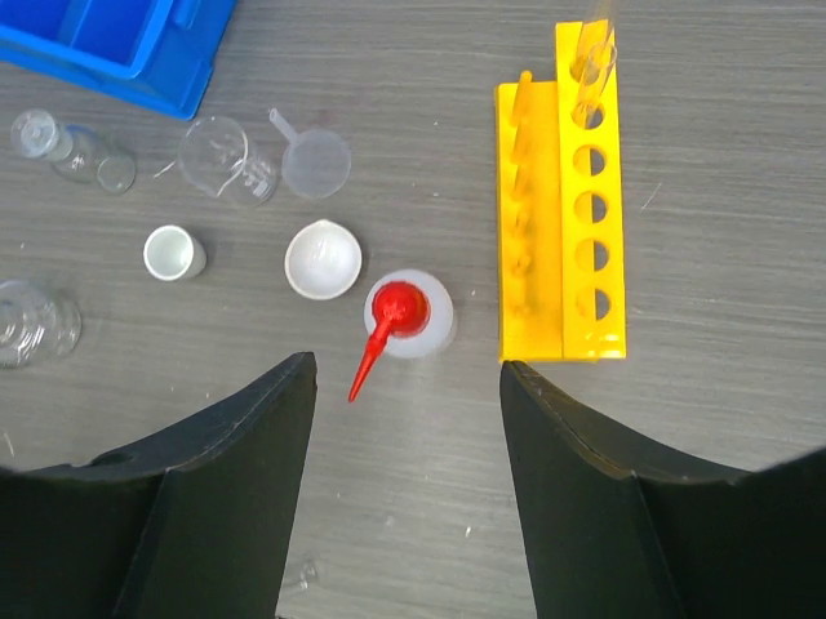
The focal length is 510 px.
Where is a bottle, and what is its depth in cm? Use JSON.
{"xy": [84, 157], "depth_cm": 41.9}
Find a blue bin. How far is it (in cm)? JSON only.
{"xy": [145, 52], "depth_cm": 38.8}
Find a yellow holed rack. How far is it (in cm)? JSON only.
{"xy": [560, 173], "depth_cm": 33.5}
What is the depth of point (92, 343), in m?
0.462
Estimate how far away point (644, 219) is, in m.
0.412
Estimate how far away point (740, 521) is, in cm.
4.4
